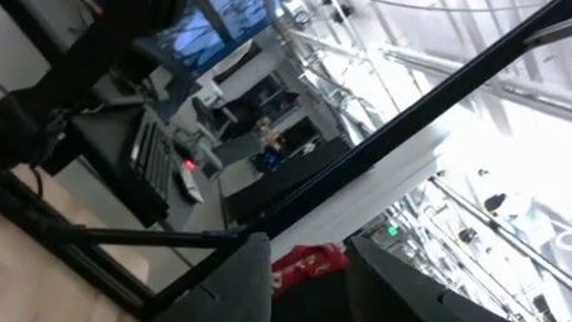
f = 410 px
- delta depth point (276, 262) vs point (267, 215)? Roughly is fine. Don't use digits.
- One hundred nineteen centimetres
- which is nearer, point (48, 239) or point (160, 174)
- Point (48, 239)
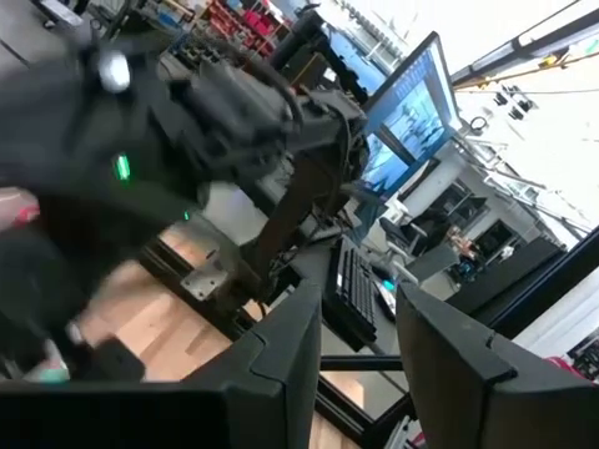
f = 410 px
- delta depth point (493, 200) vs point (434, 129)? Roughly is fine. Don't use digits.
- Three hundred thirty-six centimetres
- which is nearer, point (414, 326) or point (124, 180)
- Point (414, 326)
